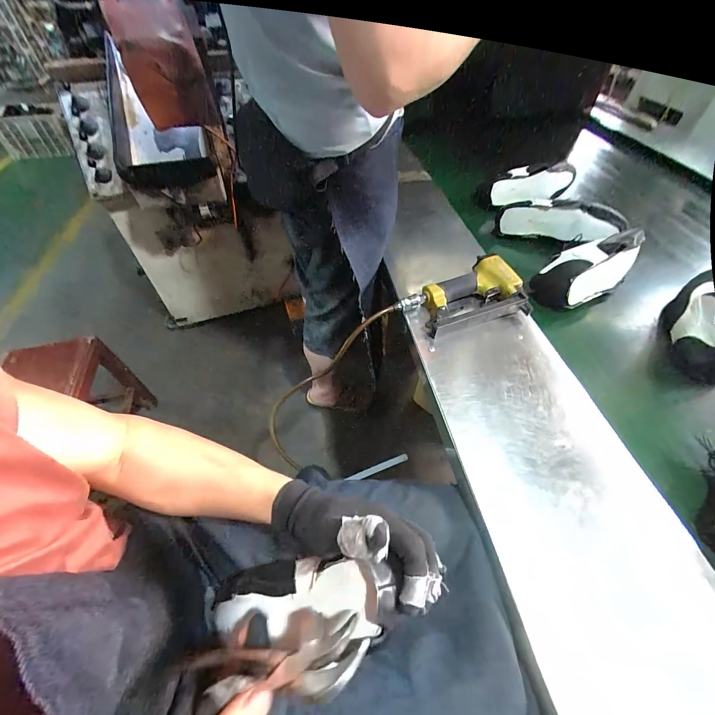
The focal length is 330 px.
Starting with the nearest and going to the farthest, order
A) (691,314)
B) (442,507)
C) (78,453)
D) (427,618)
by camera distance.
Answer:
(78,453) → (427,618) → (442,507) → (691,314)

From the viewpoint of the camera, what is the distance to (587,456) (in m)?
0.43

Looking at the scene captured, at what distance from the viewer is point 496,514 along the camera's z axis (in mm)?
414

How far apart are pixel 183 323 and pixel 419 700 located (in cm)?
150.0

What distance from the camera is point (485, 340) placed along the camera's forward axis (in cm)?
55.4

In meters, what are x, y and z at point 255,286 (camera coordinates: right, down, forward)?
(-0.409, -0.286, 1.317)

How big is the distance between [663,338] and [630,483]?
360 millimetres

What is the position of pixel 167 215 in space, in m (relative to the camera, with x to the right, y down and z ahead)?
(-0.576, -0.432, 0.998)

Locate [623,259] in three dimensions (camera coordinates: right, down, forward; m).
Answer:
(0.523, -0.194, 0.647)

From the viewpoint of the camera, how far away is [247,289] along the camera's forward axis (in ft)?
4.37

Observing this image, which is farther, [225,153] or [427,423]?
[427,423]

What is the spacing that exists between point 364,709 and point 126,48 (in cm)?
109.0

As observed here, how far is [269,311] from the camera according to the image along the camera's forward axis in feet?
4.52

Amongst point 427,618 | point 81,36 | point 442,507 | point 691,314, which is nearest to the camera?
point 427,618

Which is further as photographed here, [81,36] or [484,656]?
[81,36]

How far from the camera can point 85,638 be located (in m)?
0.20

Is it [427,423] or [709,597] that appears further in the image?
[427,423]

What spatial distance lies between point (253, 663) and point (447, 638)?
0.20 m

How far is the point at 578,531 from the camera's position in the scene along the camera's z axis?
38.5 centimetres

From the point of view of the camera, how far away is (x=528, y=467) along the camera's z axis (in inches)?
16.57

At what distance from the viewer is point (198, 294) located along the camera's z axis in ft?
4.34

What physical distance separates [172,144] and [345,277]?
25.57 inches

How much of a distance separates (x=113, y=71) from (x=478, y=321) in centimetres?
112.0
